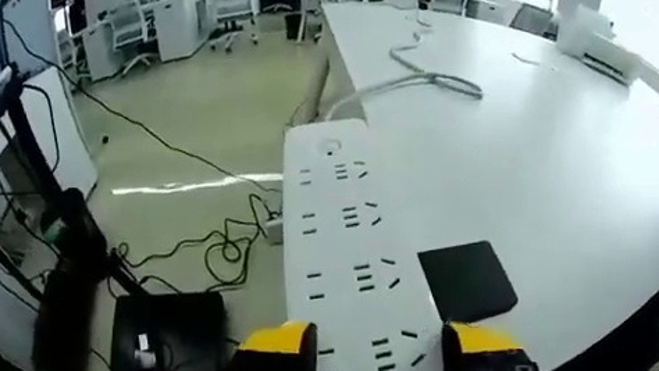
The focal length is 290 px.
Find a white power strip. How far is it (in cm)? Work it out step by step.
Pixel: (355, 281)
Edges: (286, 287), (418, 257)
Apparent size = √((418 - 286)² + (287 - 257)²) = 135 px
True size ≈ 7.2 cm
Depth = focal length · true size / apparent size = 290 · 7.2 / 135 = 15.5 cm
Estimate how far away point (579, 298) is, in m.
0.15
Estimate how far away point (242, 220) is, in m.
1.09
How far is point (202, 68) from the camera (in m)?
2.32
